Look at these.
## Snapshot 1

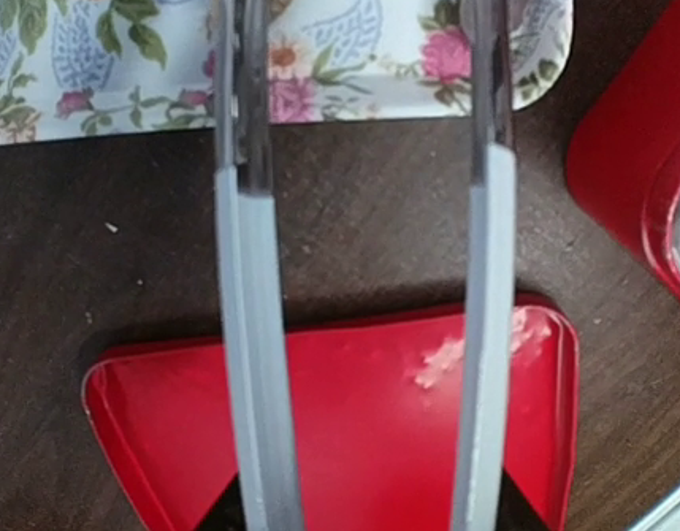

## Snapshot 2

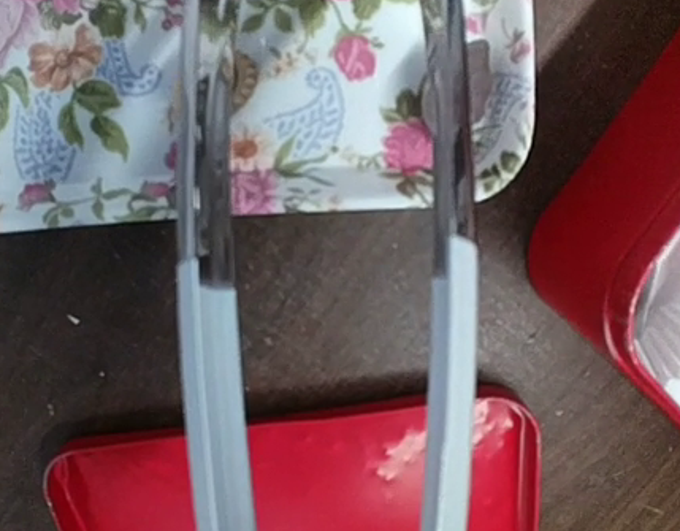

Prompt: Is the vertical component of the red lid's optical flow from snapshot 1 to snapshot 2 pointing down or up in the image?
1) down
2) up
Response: 1

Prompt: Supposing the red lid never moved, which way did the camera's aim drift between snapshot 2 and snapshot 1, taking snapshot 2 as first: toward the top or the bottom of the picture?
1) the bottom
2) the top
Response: 1

